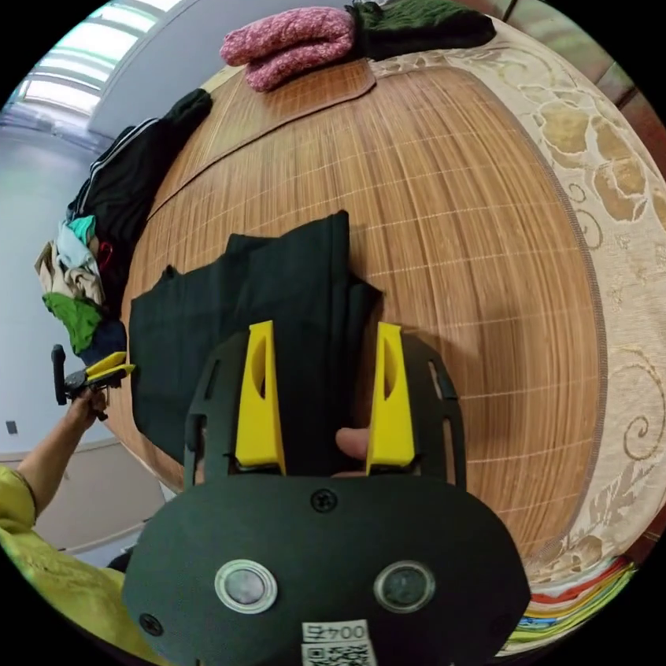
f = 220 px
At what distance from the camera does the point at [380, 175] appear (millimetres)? 212
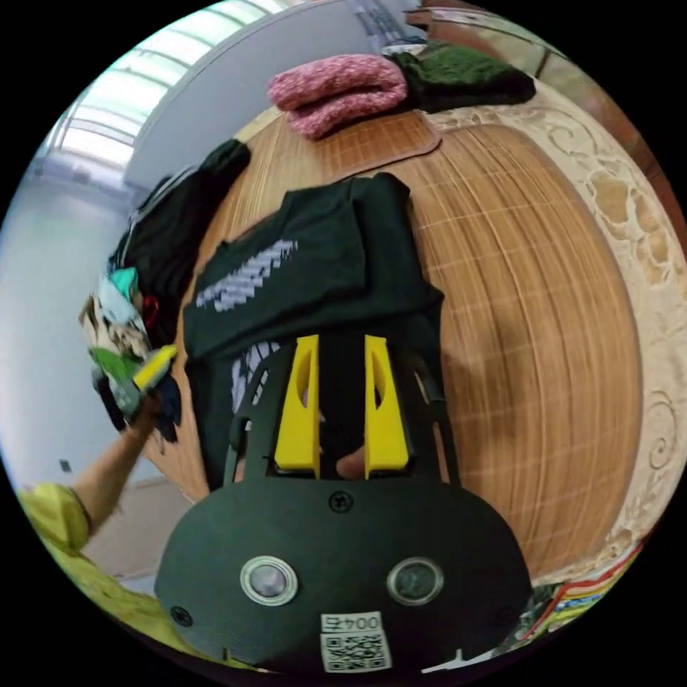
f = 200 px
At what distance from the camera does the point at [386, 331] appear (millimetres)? 215
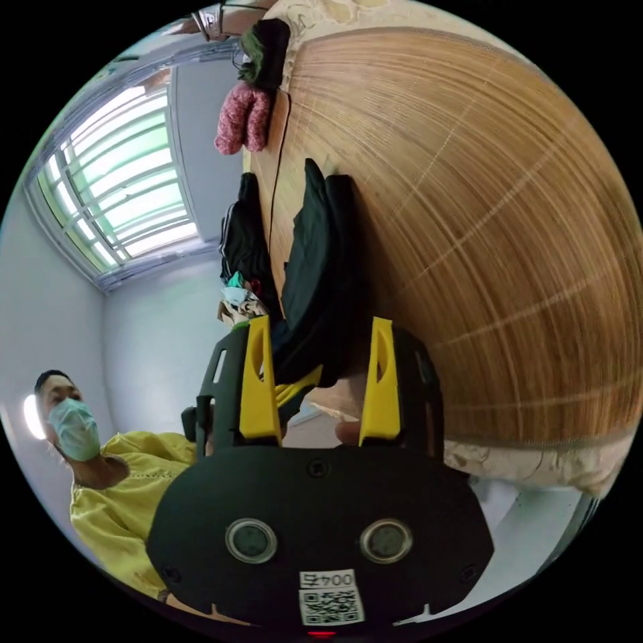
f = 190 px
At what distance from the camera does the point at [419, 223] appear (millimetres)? 140
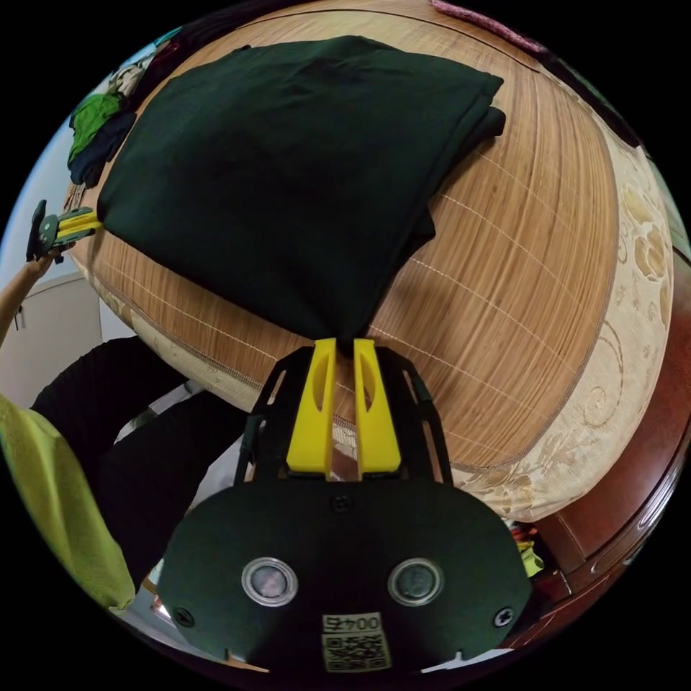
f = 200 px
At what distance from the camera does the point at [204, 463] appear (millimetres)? 283
